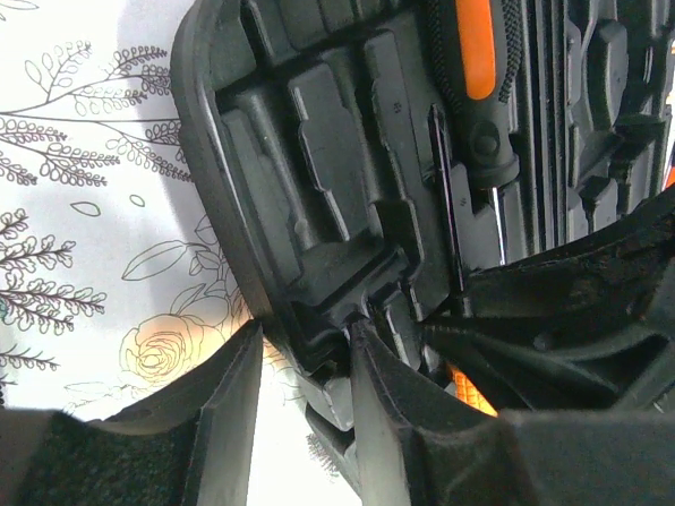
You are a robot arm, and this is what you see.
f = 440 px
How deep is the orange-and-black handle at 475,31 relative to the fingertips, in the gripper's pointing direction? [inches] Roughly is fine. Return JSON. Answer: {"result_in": 3}
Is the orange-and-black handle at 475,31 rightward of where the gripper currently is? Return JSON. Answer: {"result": true}
